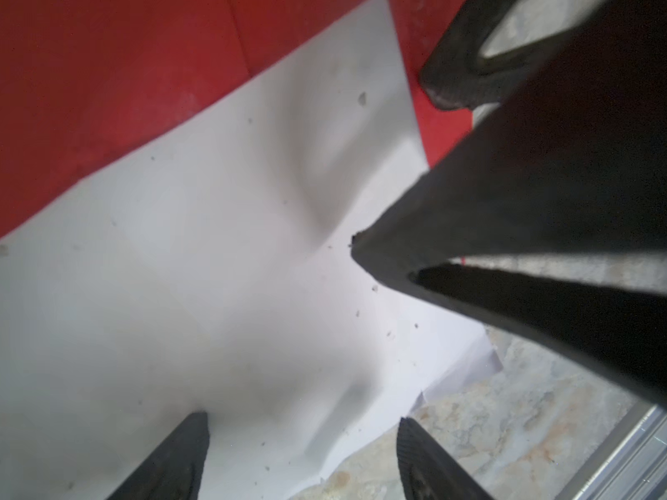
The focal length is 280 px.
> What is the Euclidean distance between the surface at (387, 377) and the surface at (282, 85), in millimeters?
about 102 mm
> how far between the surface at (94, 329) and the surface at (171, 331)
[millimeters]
about 20 mm
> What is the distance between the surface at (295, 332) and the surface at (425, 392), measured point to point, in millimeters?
about 67 mm
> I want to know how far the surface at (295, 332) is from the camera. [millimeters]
about 92 mm
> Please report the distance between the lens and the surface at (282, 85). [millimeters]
about 76 mm
